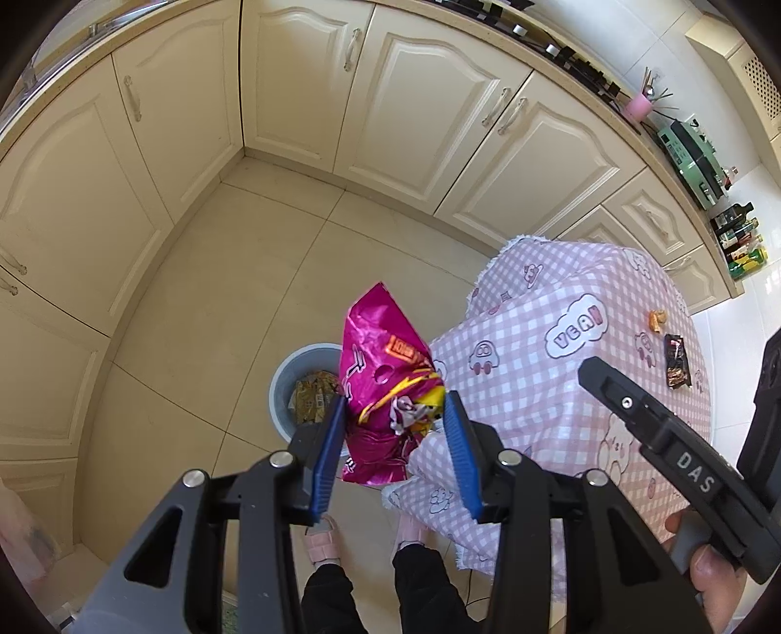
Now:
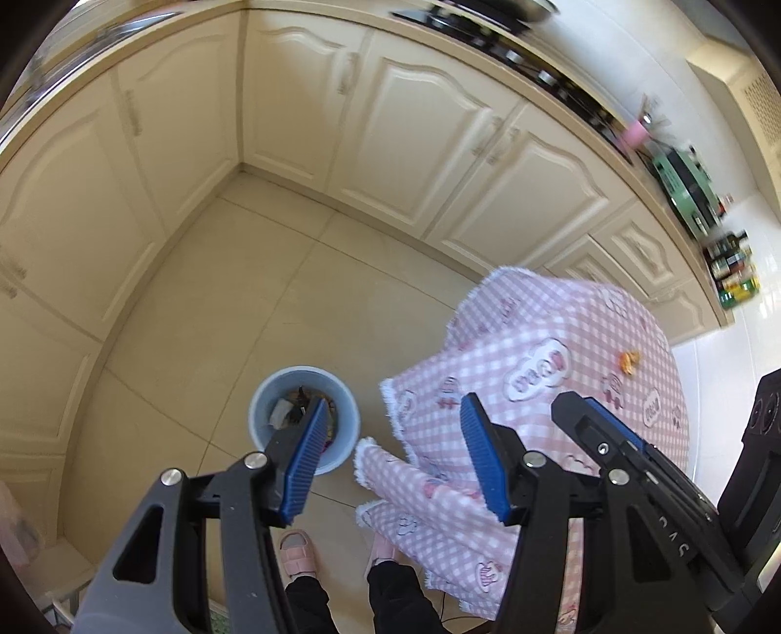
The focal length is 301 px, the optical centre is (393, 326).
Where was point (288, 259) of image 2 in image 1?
[298, 239]
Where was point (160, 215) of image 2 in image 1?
[165, 203]
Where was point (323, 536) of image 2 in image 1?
[348, 521]
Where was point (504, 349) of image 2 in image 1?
[539, 308]
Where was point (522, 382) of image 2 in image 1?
[562, 338]
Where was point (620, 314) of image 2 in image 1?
[643, 275]
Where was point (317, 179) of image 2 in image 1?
[323, 158]
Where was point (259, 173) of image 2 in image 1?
[263, 157]
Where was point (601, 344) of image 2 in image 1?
[631, 302]
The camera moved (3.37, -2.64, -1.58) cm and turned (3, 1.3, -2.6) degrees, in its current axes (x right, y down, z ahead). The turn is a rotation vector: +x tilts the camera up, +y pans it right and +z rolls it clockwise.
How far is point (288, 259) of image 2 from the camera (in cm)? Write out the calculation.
Match in image 1: (298, 239)
Lens distortion: small
With the camera's turn undone = (298, 239) rotated by (-3, -1.3, 2.6) degrees = (296, 251)
Disparity in x = 296 - 288 = 8 px, too small to triangulate
Depth ≈ 99.5 cm
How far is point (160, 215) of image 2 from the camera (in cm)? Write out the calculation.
Match in image 1: (165, 203)
Lens distortion: too large to triangulate
Depth ≈ 68.0 cm
